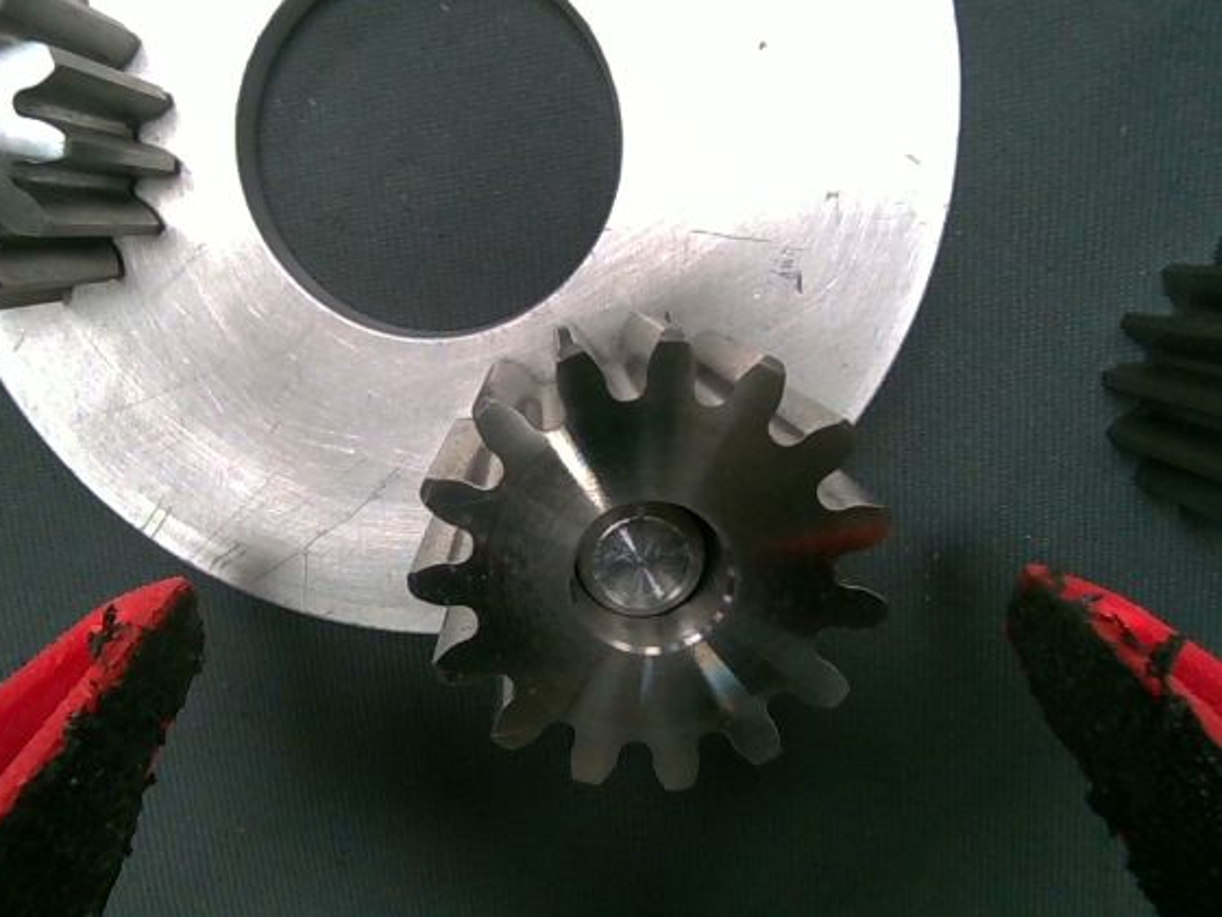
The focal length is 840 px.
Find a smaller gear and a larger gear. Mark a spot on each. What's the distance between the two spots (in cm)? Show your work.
Smaller gear: at (1175, 412), depth ≈ 11.6 cm
Larger gear: at (648, 565), depth ≈ 9.4 cm
Gap across the image ≈ 7.8 cm
Depth gap = 11.6 − 9.4 = 2.2 cm
Distance = √(gap across the image² + depth gap²) = √(7.8² + 2.2²) = 8.1 cm
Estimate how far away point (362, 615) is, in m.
0.127
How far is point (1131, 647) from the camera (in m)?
0.079
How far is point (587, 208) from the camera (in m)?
0.119
